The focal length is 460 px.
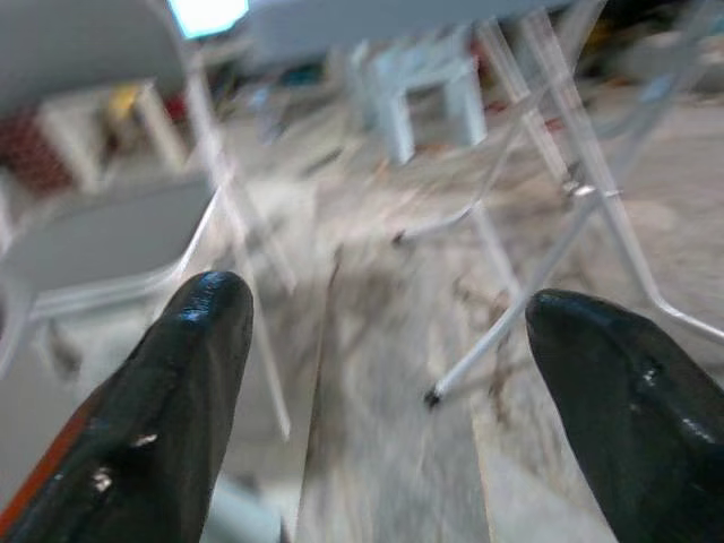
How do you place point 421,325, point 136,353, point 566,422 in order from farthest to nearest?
point 421,325 → point 566,422 → point 136,353

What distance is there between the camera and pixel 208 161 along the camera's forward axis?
2.620 feet

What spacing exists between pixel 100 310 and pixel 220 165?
12.40 inches

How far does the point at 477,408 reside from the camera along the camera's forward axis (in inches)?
34.52

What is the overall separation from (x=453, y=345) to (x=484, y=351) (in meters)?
0.123

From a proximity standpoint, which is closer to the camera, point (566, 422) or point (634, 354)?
point (634, 354)

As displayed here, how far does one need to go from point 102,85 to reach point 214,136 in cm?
21.7

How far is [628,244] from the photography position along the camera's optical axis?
0.727 meters

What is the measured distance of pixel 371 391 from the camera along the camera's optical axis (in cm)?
94.7

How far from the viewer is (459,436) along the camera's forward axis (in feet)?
2.773

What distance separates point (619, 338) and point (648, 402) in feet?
0.036

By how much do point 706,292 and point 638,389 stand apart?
1132 millimetres

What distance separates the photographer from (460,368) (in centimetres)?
87.9

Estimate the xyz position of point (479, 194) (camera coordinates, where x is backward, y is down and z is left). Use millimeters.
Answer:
(-1094, -188, -267)

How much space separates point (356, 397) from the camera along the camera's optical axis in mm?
942

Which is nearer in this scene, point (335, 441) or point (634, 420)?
point (634, 420)

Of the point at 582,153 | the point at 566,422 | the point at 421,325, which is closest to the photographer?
the point at 566,422

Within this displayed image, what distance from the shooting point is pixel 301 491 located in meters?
0.825

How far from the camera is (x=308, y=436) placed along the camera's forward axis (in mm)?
900

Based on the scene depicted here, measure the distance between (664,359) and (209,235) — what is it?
760 mm

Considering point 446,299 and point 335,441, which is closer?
point 335,441

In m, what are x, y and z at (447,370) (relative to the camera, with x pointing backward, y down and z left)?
(-0.949, 0.201, -0.166)

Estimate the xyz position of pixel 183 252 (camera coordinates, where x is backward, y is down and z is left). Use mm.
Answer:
(-675, -30, 270)
